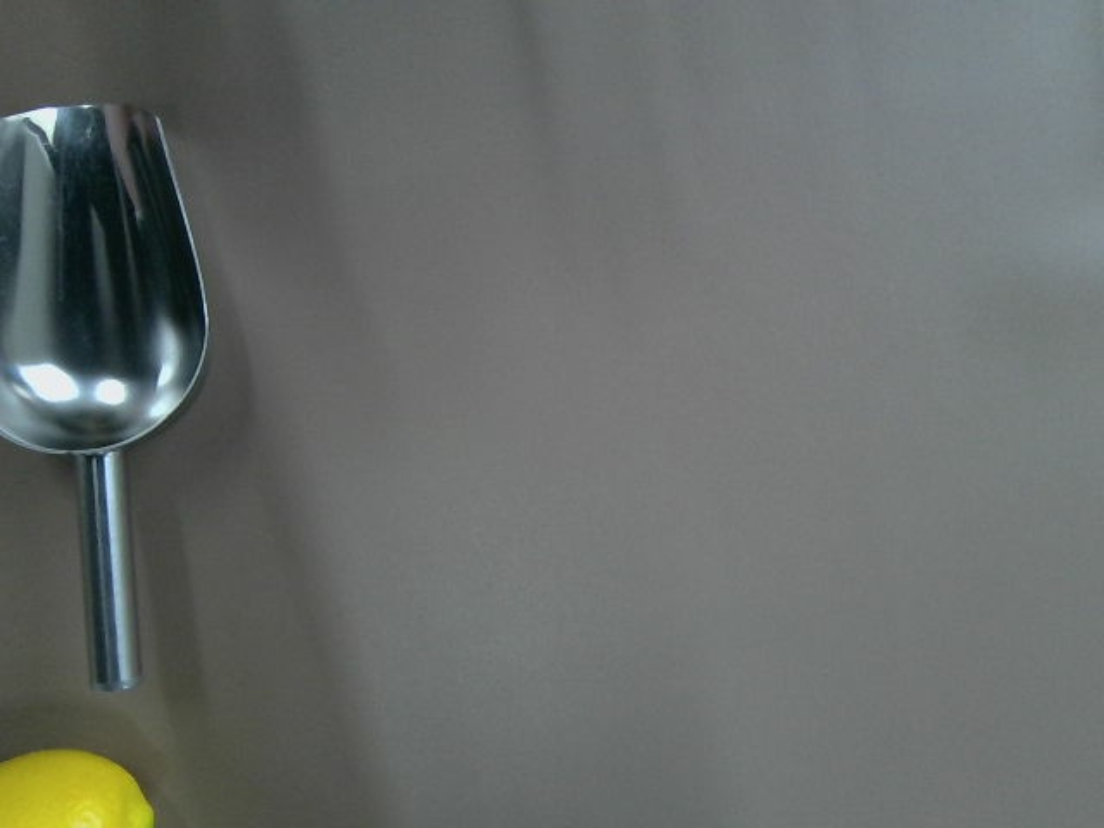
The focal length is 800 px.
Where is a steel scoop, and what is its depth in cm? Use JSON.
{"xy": [100, 288], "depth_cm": 32.8}
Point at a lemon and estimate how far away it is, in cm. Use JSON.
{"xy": [52, 789], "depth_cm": 33.4}
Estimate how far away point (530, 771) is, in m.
0.40
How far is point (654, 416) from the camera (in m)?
0.38
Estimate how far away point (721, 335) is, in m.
0.38
